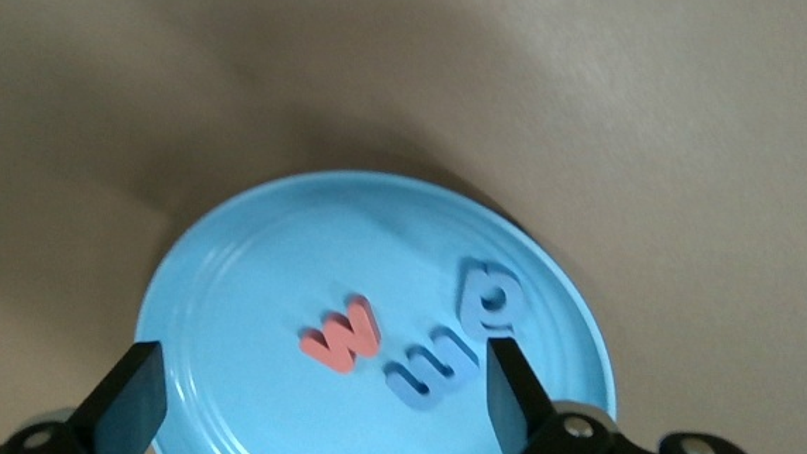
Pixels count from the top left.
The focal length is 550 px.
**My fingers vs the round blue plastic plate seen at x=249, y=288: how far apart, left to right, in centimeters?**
left 3.8

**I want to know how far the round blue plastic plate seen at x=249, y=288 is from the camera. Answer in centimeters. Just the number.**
23.8

